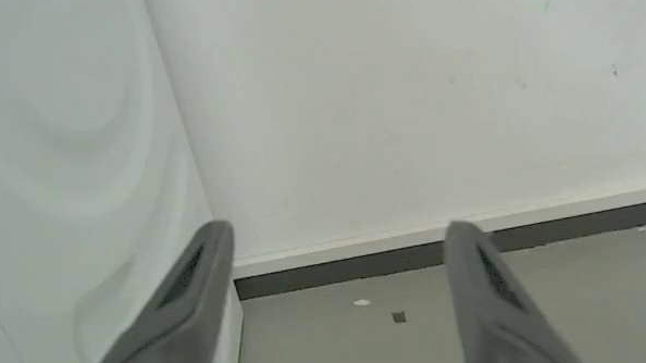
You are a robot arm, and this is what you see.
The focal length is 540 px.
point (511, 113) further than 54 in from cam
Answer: No.
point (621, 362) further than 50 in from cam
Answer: No.
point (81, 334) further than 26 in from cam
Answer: No.
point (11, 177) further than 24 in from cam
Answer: No.
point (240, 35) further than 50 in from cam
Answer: No.
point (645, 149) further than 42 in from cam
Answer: No.
